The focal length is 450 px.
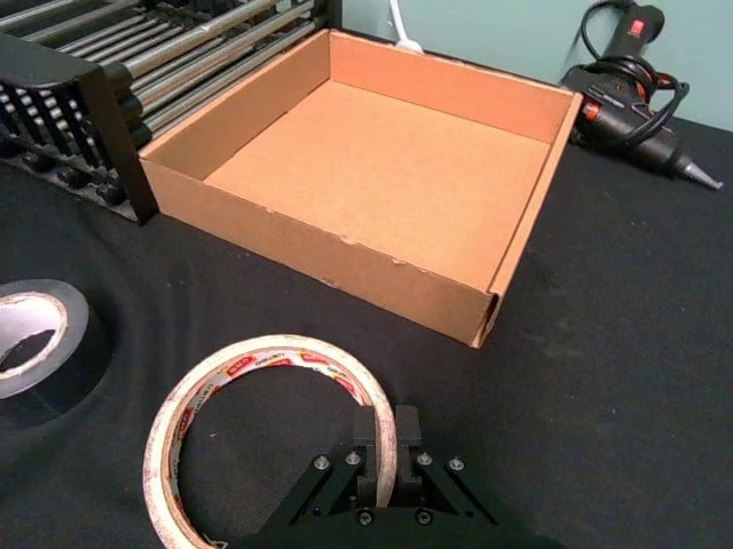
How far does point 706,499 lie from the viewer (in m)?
0.17

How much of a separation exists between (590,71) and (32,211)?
373 millimetres

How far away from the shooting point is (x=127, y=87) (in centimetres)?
22.2

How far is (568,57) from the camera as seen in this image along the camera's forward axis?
1.248 ft

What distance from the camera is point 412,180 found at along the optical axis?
290 mm

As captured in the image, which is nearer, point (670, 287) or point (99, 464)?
point (99, 464)

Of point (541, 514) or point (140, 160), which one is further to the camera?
point (140, 160)

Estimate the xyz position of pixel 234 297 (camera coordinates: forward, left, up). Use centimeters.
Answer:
(22.3, 6.7, -0.8)

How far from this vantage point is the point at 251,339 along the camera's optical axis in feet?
0.68

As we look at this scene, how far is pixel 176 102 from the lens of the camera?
0.26m

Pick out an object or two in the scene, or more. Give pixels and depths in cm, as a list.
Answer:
- white tape (265, 356): 19.4 cm
- silver tape (52, 312): 19.7 cm

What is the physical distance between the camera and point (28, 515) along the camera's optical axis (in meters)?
0.16

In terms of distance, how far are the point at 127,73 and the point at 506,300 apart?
21.8cm

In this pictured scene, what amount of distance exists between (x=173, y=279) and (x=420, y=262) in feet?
0.42

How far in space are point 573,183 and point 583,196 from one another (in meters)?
0.01

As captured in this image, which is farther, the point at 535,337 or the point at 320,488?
the point at 535,337

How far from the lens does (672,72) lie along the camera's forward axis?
0.35 m

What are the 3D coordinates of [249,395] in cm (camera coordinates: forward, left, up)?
(19.0, 5.1, -4.8)
